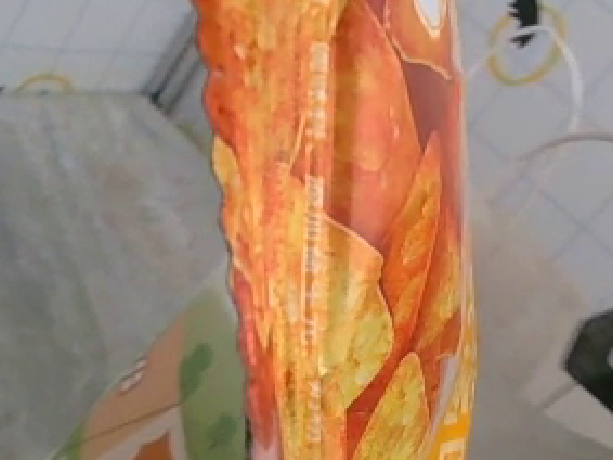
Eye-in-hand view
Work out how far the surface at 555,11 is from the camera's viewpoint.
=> 78.2 centimeters.
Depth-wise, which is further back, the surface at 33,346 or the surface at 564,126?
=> The surface at 564,126.
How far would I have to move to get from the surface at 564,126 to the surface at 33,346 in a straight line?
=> 51.1 centimeters.
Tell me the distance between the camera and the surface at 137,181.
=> 79.3 centimeters.
